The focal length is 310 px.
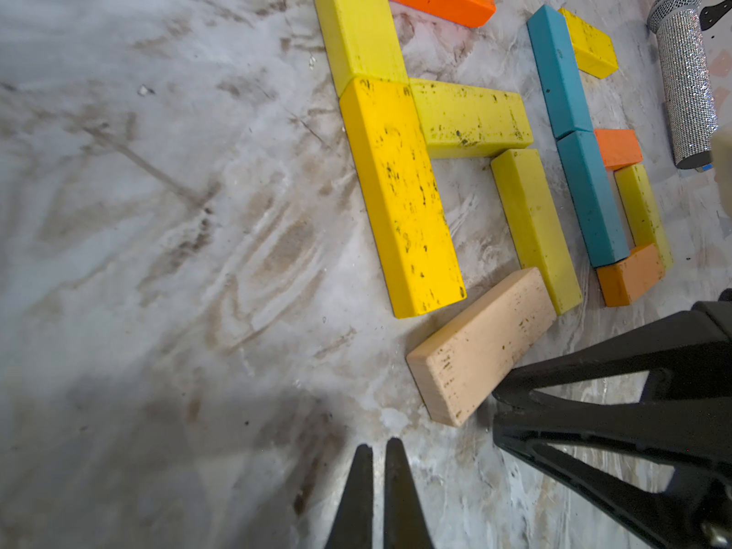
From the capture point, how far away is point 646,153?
33.5cm

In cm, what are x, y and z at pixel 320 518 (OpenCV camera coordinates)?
(-1.4, 7.3, 9.6)

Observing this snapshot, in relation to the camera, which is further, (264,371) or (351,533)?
(264,371)

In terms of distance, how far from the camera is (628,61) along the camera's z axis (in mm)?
359

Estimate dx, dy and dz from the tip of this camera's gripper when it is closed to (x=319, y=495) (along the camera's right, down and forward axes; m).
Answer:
(-0.016, 0.013, 0.003)

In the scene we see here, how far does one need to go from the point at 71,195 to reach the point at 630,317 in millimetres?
332

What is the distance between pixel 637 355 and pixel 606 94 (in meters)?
0.302

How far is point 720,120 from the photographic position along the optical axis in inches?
19.27

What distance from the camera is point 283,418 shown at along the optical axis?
3.79 inches

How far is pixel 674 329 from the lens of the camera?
0.378 ft

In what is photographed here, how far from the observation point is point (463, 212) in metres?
0.160

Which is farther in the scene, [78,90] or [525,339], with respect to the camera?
[525,339]

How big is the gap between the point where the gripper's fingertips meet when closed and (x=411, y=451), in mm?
31

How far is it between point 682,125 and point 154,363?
56.3cm

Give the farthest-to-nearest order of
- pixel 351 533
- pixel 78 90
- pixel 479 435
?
pixel 479 435, pixel 78 90, pixel 351 533

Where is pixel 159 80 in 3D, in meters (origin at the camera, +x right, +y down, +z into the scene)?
(-0.063, -0.056, 0.097)

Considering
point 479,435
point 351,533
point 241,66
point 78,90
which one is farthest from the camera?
point 479,435

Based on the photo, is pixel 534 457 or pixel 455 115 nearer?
pixel 534 457

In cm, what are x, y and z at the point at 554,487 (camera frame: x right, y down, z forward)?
(9.9, 10.5, 15.7)

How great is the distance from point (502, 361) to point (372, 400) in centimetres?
6.1

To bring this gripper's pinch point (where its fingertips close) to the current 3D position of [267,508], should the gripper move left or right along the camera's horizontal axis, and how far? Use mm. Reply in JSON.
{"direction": "left", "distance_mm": 30}

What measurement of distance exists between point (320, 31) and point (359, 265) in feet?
0.311

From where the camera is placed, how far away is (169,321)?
0.086 meters

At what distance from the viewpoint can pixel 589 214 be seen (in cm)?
21.7

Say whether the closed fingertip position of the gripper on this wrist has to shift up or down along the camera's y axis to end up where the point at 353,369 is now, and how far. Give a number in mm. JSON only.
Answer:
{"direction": "up", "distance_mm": 21}

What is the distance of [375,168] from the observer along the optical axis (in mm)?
118

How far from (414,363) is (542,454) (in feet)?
0.191
